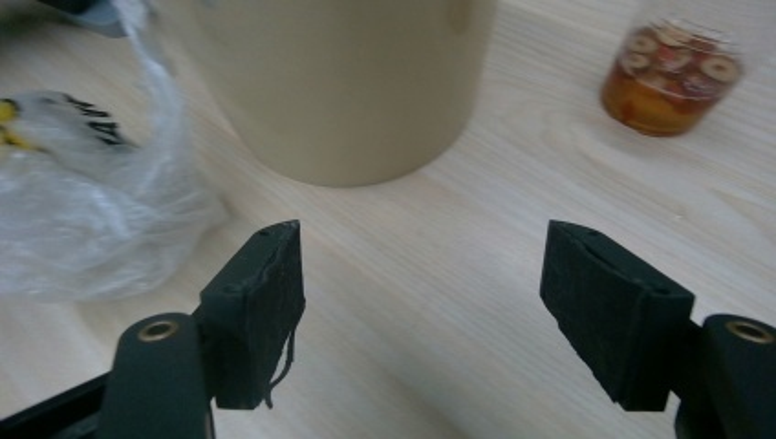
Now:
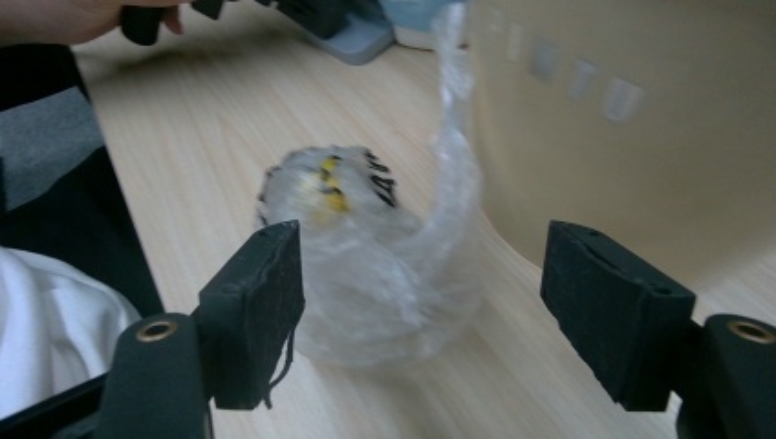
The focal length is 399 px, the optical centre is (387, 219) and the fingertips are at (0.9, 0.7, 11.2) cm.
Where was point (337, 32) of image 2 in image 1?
[91, 5]
